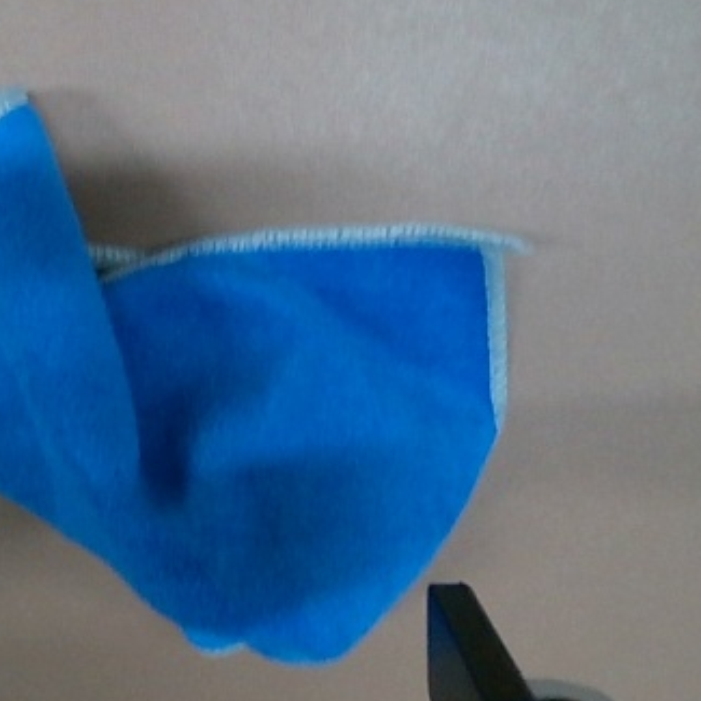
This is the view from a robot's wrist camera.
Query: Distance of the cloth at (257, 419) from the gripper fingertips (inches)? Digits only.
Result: 3.1
